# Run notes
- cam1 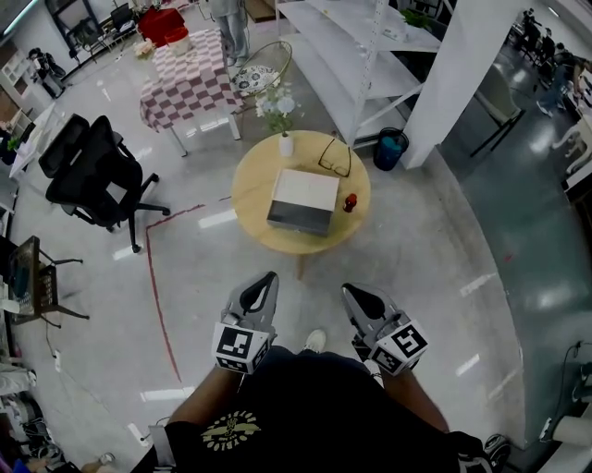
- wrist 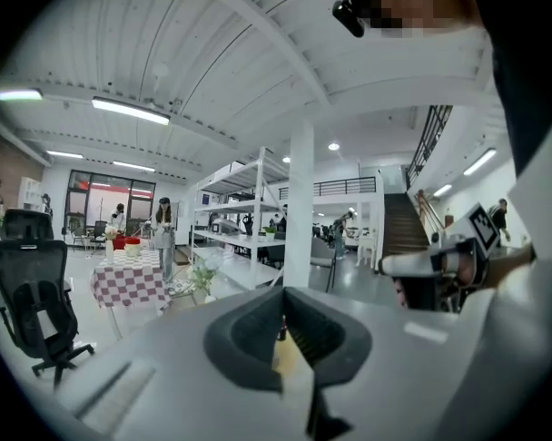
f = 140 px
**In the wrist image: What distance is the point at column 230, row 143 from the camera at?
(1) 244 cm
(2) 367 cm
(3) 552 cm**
1

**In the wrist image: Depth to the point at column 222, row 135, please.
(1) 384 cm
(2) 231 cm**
2

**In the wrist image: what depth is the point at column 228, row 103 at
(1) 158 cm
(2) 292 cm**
1

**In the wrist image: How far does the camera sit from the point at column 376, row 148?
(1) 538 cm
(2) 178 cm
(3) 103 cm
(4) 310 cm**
1

